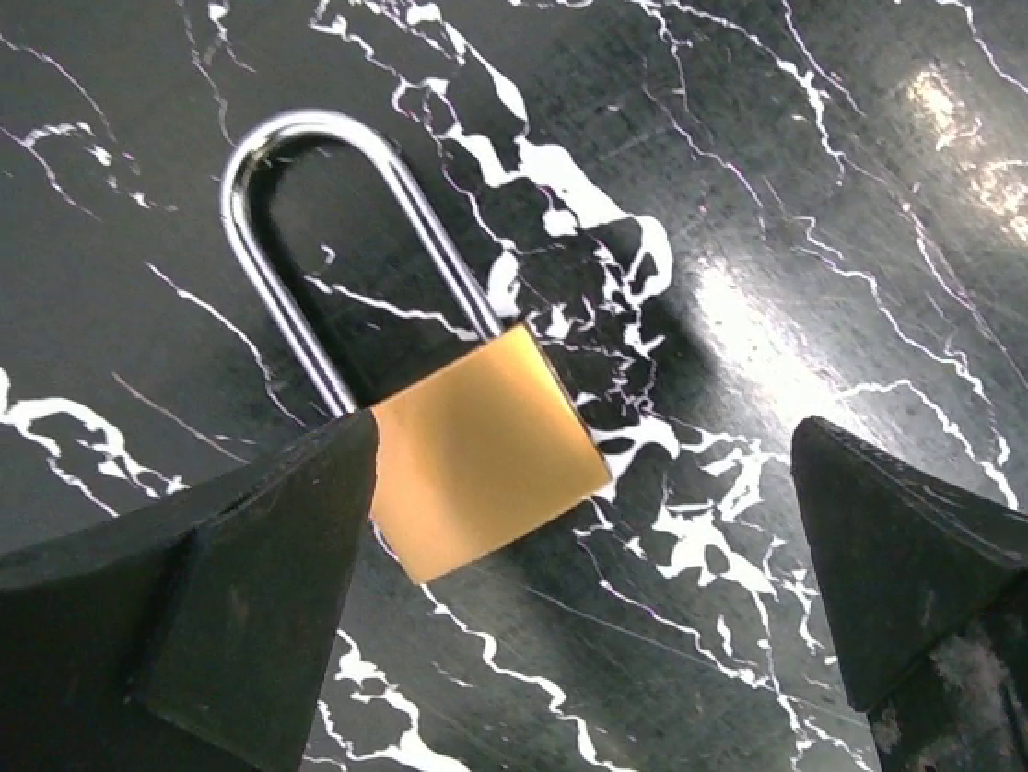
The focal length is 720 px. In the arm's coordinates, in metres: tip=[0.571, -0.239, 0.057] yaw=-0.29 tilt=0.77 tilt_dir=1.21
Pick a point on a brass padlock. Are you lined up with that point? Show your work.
Brass padlock: pixel (489, 450)
Where the gripper would land if lowered vertically: (577, 406)
Error right in the image ≈ -0.021 m
Error up in the image ≈ -0.010 m
Image right, in the arm's axes = (cos(yaw), sin(yaw)) = (cos(-0.29), sin(-0.29)) = (0.958, -0.286)
Image up, in the arm's axes = (-sin(yaw), cos(yaw)) = (0.286, 0.958)
Move = error right · image right + error up · image up = -0.021 · (0.958, -0.286) + (-0.010) · (0.286, 0.958) = (-0.023, -0.004) m
Target = tip + move = (0.571, -0.239) + (-0.023, -0.004) = (0.548, -0.243) m
Length of the move = √((-0.023)² + (-0.004)²) = 0.023 m
Lined up (within 0.02 m)? 0.023 ≥ 0.02, so no
